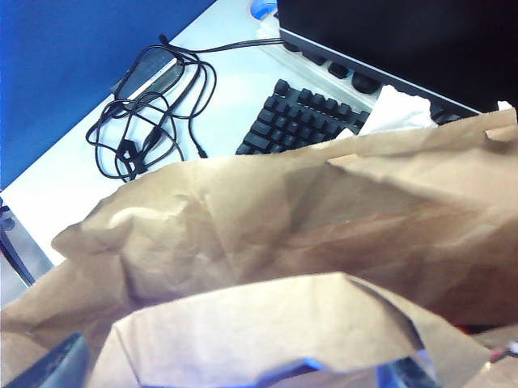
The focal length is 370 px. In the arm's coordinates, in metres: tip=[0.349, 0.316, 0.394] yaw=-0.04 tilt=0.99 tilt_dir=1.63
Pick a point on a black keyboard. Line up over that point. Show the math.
Black keyboard: pixel (295, 119)
Going straight down, the gripper lands at: (229, 335)
Offset right in the image ≈ -0.001 m
Offset up in the image ≈ 0.296 m
Image right, in the arm's axes = (cos(yaw), sin(yaw)) = (cos(-0.04), sin(-0.04)) = (0.999, -0.040)
Image up, in the arm's axes = (-sin(yaw), cos(yaw)) = (0.040, 0.999)
Move = offset right × image right + offset up × image up = -0.001 × (0.999, -0.040) + 0.296 × (0.040, 0.999) = (0.011, 0.296) m
Target = tip + move = (0.349, 0.316) + (0.011, 0.296) = (0.360, 0.612) m
Length of the move = √(0.011² + 0.296²) = 0.296 m
Already lined up (within 0.02 m)? 0.296 ≥ 0.02, so no
